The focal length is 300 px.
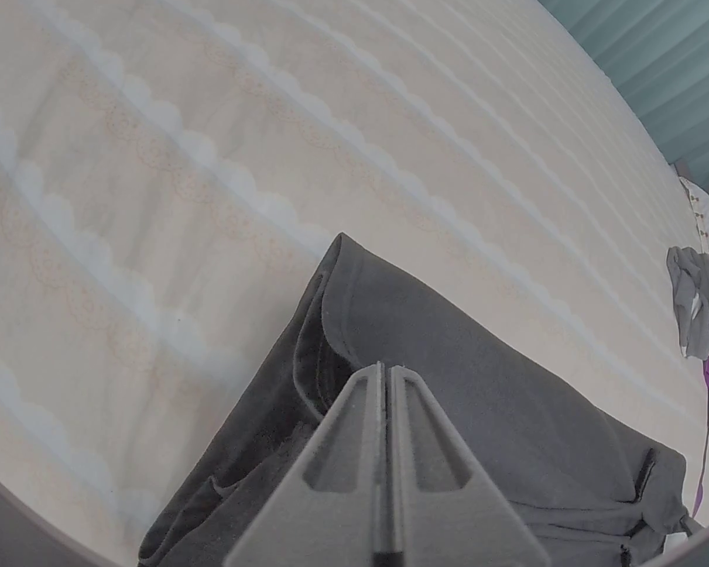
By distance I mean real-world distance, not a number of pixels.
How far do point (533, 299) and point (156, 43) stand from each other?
13.37 inches

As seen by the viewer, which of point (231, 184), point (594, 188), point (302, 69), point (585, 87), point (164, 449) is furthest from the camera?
point (585, 87)

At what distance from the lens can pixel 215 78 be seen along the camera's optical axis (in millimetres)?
157

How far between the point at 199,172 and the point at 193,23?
0.419 ft

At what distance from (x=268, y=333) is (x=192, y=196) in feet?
0.258

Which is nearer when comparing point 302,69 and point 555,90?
point 302,69

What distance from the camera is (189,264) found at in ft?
0.454

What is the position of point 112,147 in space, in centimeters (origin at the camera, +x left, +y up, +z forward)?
(13.1, 6.4, 12.8)

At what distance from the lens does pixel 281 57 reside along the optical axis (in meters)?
0.179

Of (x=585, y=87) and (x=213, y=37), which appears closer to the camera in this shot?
(x=213, y=37)

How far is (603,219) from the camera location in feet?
1.050

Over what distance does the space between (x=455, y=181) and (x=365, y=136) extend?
8.0 cm

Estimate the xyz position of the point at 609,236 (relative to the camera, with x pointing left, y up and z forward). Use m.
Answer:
(-0.334, 0.047, 0.316)

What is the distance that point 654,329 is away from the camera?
33.5cm

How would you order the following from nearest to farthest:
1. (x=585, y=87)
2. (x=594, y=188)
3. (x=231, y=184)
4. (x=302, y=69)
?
(x=231, y=184) < (x=302, y=69) < (x=594, y=188) < (x=585, y=87)

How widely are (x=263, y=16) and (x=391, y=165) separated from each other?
0.164 metres

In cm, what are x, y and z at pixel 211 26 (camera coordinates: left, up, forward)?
(11.1, 17.8, 16.0)

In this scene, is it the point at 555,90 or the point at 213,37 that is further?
the point at 555,90

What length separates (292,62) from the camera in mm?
181

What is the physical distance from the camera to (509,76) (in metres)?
0.305

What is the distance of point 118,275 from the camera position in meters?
0.123

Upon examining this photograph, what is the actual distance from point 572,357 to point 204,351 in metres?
0.282

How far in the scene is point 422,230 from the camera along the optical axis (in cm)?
19.7
